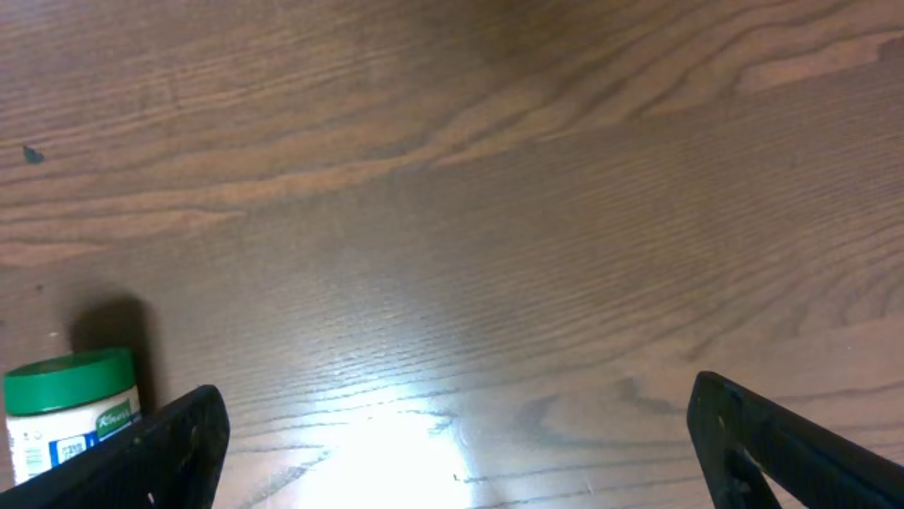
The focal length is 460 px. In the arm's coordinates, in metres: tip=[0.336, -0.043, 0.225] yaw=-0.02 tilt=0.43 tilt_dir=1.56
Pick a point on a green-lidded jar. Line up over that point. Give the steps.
Green-lidded jar: at (71, 393)
Spot straight below the gripper: (449, 302)
Offset right in the picture ≈ -0.229 m
Offset up in the picture ≈ -0.053 m
Picture right, in the arm's axes = (cos(yaw), sin(yaw)) = (cos(-0.02), sin(-0.02)) = (1.000, -0.020)
Picture up, in the arm's axes = (-sin(yaw), cos(yaw)) = (0.020, 1.000)
Move = offset right × picture right + offset up × picture up = -0.229 × (1.000, -0.020) + (-0.053) × (0.020, 1.000) = (-0.230, -0.048) m
New position = tip + move = (0.336, -0.043) + (-0.230, -0.048) = (0.106, -0.091) m
Length of the move = √((-0.230)² + (-0.048)²) = 0.235 m
Already lined up (within 0.02 m)? 0.235 ≥ 0.02, so no
